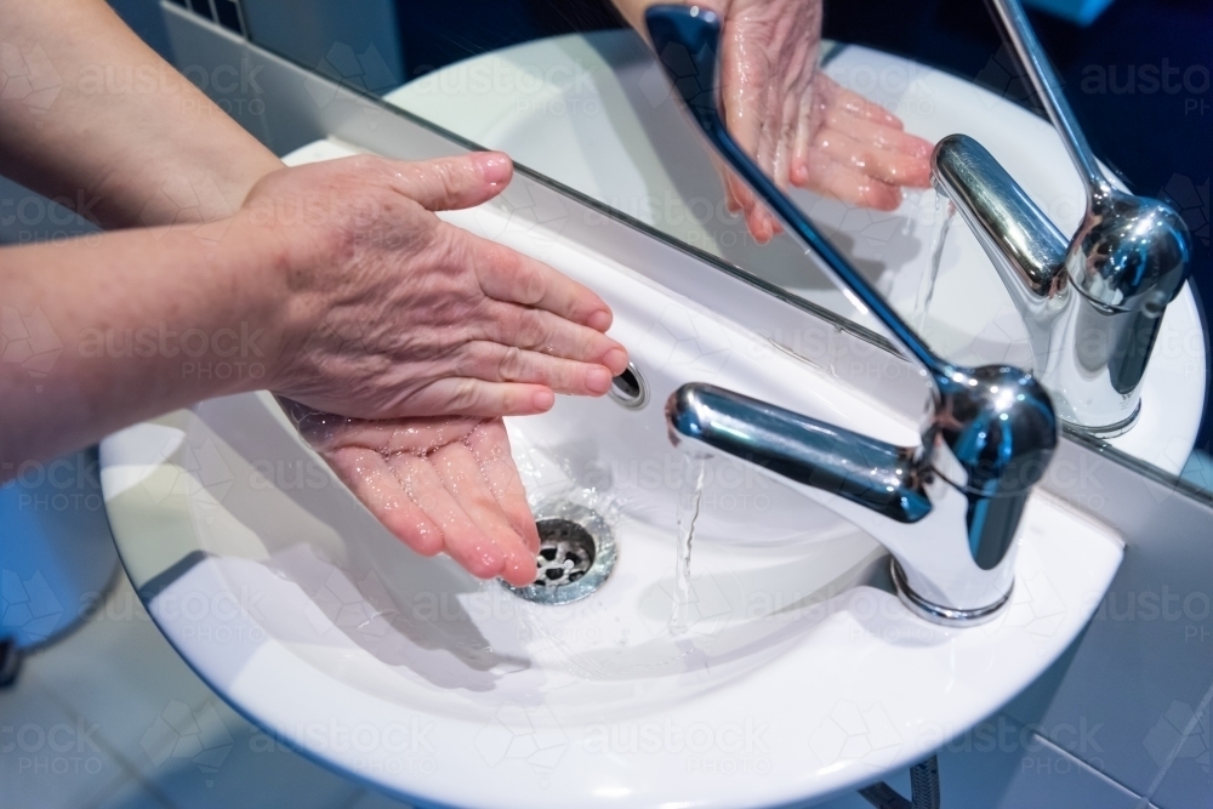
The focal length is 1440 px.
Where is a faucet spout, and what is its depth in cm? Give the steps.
Position in the image: (888, 489)
Endpoints: (670, 402), (1012, 540)
Size in the image = √((1012 - 670)² + (540 - 402)²) = 369 px
Physical size ≈ 15.0 cm
Distance = focal length · physical size / size in the image = 1440 · 15.0 / 369 = 58.5 cm
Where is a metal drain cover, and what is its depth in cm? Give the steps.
Position in the image: (569, 554)
Endpoints: (546, 603), (590, 510)
Size in the image = √((590 - 546)² + (603 - 510)²) = 103 px
Physical size ≈ 5.5 cm
Distance = focal length · physical size / size in the image = 1440 · 5.5 / 103 = 76.9 cm
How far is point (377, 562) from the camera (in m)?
0.736
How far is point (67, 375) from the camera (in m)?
0.576
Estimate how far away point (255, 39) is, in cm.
93.4
